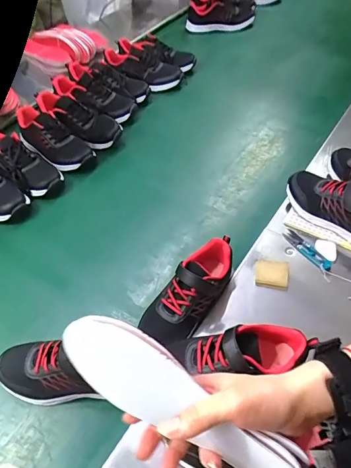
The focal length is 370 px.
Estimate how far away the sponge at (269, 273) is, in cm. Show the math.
Edges: (254, 274), (289, 274)
Physical span across the view ≈ 6.2 cm
Span in pixels = 289 - 254 = 35 px
Depth = focal length · physical span / span in pixels = 370 · 6.2 / 35 = 65.5 cm
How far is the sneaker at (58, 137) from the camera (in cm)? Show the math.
Edges: (17, 110), (89, 164)
Physical span across the view ≈ 22.7 cm
Span in pixels = √((89 - 17)² + (164 - 110)²) = 90 px
Depth = focal length · physical span / span in pixels = 370 · 22.7 / 90 = 93.3 cm
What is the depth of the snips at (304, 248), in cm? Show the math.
Edges: (285, 232), (330, 270)
Physical span across the view ≈ 10.9 cm
Span in pixels = √((330 - 285)² + (270 - 232)²) = 59 px
Depth = focal length · physical span / span in pixels = 370 · 10.9 / 59 = 68.4 cm
